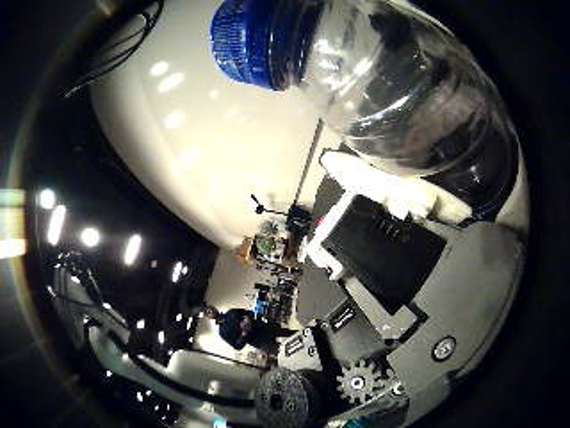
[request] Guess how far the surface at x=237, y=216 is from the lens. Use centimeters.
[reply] about 209.5 cm
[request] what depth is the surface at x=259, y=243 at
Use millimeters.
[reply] about 1793 mm
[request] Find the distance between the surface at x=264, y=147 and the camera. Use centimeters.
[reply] about 88.9 cm
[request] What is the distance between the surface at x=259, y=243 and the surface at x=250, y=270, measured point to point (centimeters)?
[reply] about 466.7 cm
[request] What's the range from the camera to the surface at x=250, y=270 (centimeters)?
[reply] about 574.1 cm
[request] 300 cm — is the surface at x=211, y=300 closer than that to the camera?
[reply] no
